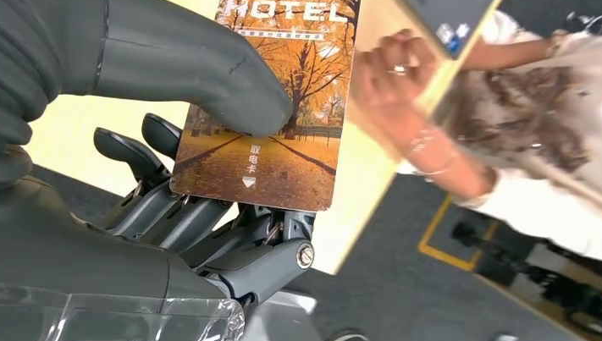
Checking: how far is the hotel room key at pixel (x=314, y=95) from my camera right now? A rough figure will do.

128 mm

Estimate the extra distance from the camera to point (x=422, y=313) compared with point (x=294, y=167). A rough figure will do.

2027 mm

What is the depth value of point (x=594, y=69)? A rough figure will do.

707 mm

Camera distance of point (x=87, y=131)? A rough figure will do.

330 mm

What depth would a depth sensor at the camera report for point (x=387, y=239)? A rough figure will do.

1822 mm

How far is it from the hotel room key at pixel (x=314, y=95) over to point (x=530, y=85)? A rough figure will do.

793 mm

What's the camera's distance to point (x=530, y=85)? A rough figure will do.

759 mm

